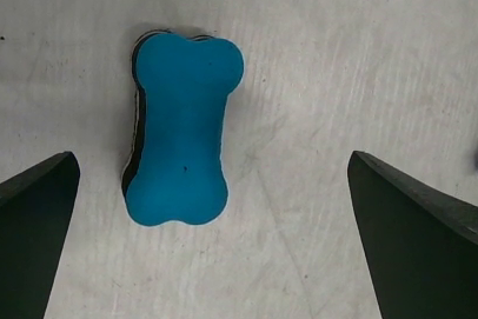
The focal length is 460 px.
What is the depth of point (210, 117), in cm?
16.8
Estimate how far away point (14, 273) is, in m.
0.105
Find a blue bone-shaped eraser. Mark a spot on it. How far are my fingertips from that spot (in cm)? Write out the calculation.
Where the fingertips would meet: pixel (211, 163), depth ≈ 14.9 cm
Blue bone-shaped eraser: pixel (179, 132), depth ≈ 16.6 cm
Forward = object depth − fingertip depth = 16.6 − 14.9 = 1.7 cm
Right of the fingertips ≈ -1.2 cm
Down from the fingertips ≈ -0.9 cm
Distance = √(forward² + right² + down²) = √(1.7² + (-1.2)² + (-0.9)²) = 2.3 cm
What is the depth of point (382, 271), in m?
0.121
